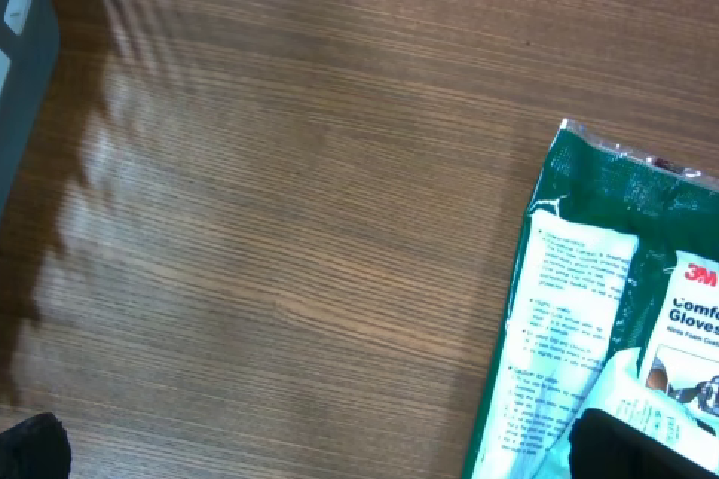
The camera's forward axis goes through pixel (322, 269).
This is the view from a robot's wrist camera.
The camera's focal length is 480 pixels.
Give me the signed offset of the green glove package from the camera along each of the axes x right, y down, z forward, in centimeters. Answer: (16.0, 0.3, 23.1)
